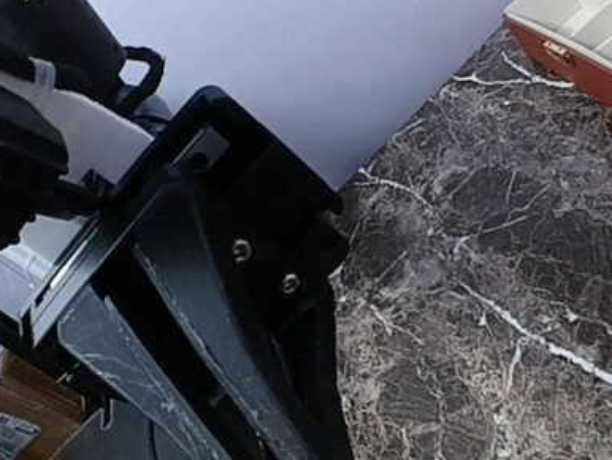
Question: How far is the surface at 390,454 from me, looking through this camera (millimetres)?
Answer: 363 mm

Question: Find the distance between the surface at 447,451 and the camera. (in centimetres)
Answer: 33.3 cm

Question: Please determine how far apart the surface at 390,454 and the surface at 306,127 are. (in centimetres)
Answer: 42.6 cm

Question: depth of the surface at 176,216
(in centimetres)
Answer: 13.1 cm

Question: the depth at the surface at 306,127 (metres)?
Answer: 0.672 m

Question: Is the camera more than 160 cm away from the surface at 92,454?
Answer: no

